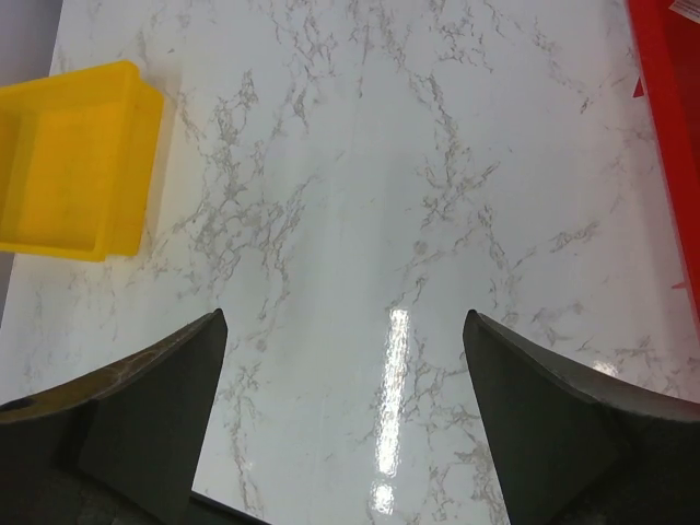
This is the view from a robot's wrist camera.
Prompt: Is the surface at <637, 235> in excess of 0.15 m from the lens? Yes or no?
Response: yes

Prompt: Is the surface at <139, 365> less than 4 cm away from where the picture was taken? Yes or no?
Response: no

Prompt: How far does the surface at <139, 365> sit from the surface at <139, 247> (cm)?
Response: about 50.5 cm

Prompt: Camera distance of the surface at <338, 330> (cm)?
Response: about 40.9 cm

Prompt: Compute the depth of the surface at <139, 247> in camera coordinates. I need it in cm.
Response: about 54.8 cm

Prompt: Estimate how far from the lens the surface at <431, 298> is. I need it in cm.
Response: about 37.4 cm

